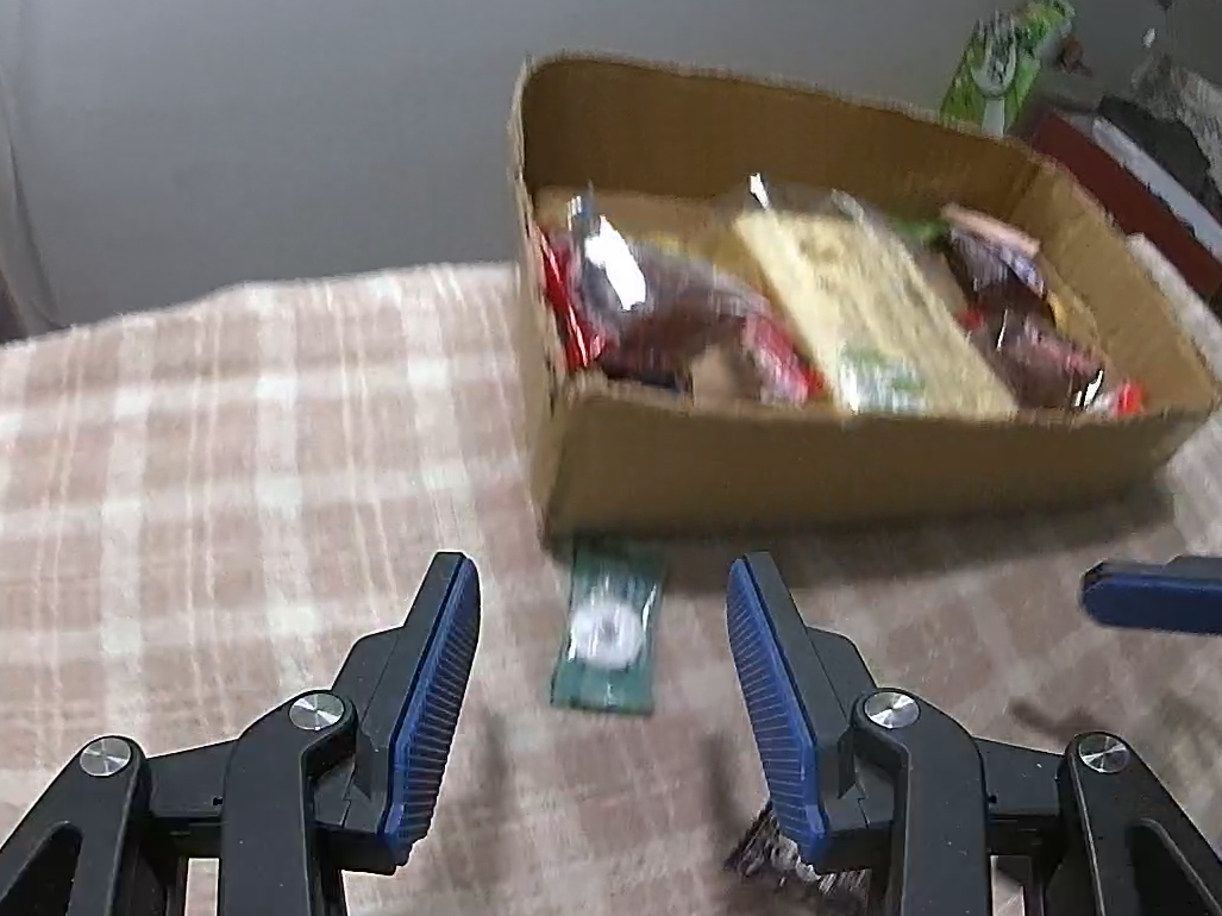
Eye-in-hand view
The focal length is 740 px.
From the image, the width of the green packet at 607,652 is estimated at 22 millimeters.
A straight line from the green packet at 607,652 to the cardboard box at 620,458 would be 51 millimeters long.
